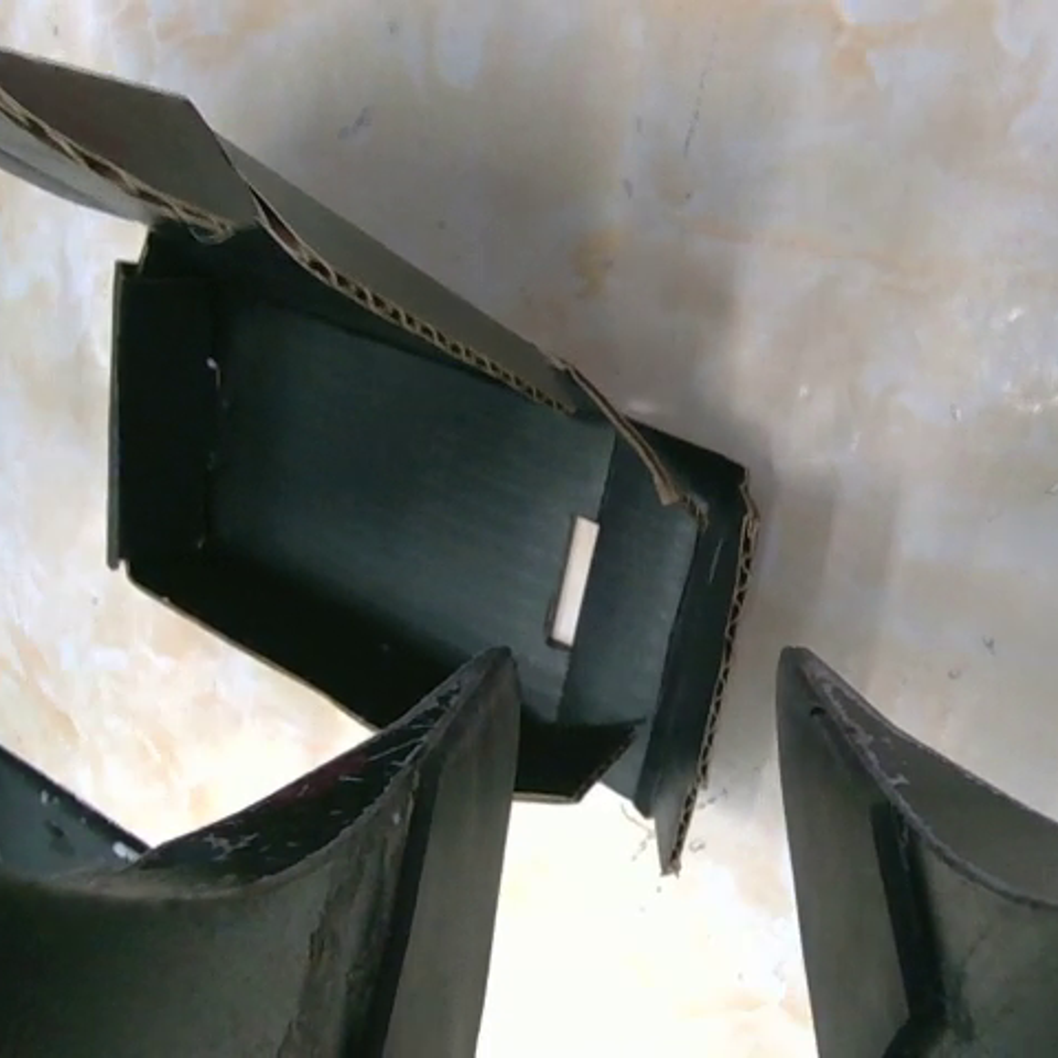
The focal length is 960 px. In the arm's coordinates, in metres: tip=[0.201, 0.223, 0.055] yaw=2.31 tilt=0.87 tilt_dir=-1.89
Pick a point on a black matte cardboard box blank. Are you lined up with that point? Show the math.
Black matte cardboard box blank: at (371, 461)
Spot straight below the gripper: (753, 619)
Gap right in the picture: about -0.103 m
Gap up in the picture: about 0.026 m
Picture right, in the arm's axes = (cos(yaw), sin(yaw)) = (cos(2.31), sin(2.31)) = (-0.674, 0.739)
Picture up, in the arm's axes = (-sin(yaw), cos(yaw)) = (-0.739, -0.674)
Move = gap right * picture right + gap up * picture up = -0.103 * (-0.674, 0.739) + 0.026 * (-0.739, -0.674) = (0.050, -0.094) m
Target = tip + move = (0.201, 0.223) + (0.050, -0.094) = (0.251, 0.129) m
Distance to move = sqrt(0.050^2 + (-0.094)^2) = 0.106 m
Lined up (within 0.02 m)? 0.106 >= 0.02, so no
